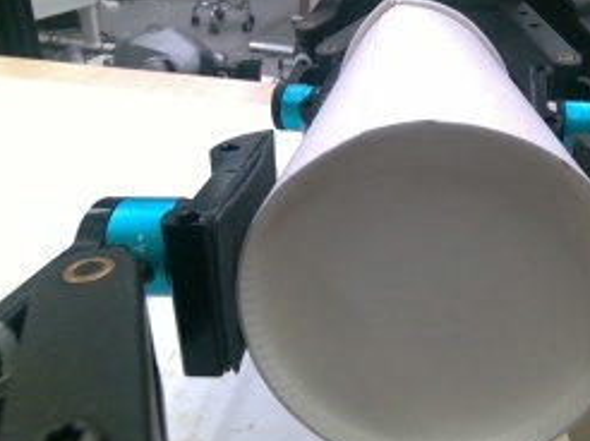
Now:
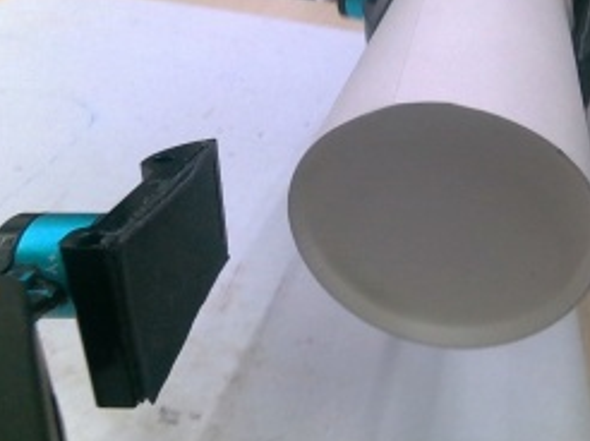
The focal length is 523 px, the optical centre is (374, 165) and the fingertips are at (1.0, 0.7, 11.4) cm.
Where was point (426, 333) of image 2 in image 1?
[342, 356]
